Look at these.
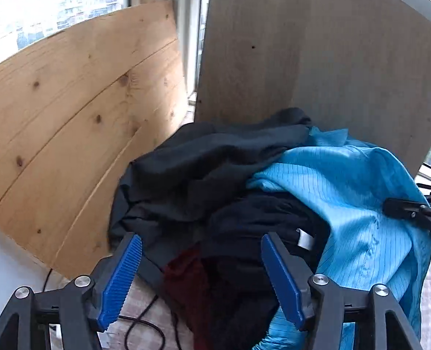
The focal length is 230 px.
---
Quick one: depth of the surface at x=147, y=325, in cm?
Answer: about 21.1 centimetres
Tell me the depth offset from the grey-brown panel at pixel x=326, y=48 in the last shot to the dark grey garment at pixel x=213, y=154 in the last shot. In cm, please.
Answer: about -4.8 centimetres
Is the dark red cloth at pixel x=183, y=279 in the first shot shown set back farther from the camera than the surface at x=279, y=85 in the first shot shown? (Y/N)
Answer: N
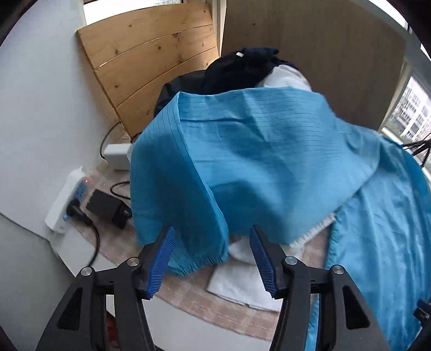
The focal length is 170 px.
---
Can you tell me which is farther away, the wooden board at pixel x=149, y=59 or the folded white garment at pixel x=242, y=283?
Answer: the wooden board
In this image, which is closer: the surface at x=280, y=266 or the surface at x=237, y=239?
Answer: the surface at x=280, y=266
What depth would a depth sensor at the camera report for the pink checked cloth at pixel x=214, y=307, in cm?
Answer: about 14.9 centimetres
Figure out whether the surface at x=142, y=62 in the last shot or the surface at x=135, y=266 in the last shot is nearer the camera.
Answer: the surface at x=135, y=266 in the last shot
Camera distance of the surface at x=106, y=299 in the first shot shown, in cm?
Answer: about 6.3 centimetres
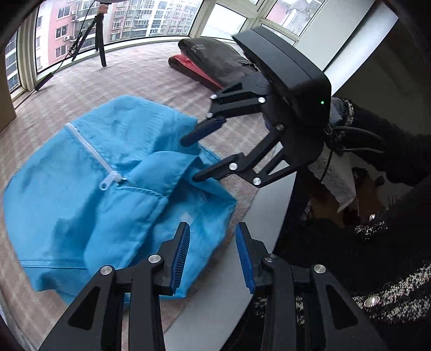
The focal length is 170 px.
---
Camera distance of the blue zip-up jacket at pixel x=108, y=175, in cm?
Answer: about 17.3 centimetres
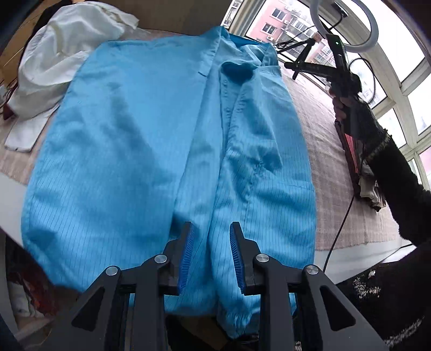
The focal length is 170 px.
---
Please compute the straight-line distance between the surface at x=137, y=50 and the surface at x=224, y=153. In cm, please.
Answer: about 33.3 centimetres
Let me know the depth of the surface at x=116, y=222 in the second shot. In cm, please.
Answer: about 19.9 centimetres
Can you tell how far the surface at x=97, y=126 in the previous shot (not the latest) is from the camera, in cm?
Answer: about 20.3 centimetres
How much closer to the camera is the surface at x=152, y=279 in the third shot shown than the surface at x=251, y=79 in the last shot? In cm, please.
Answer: 22.7 centimetres
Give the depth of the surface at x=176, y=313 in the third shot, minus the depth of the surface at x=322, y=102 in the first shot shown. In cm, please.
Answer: -22.1 centimetres
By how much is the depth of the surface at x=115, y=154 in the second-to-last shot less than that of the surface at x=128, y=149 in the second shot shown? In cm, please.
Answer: 4.5 centimetres
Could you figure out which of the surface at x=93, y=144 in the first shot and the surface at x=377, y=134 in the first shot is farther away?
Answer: the surface at x=377, y=134 in the first shot
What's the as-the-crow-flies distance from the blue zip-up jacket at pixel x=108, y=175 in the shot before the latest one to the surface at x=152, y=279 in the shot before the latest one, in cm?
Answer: about 15.8 centimetres
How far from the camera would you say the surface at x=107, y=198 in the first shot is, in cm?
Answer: about 26.8 centimetres
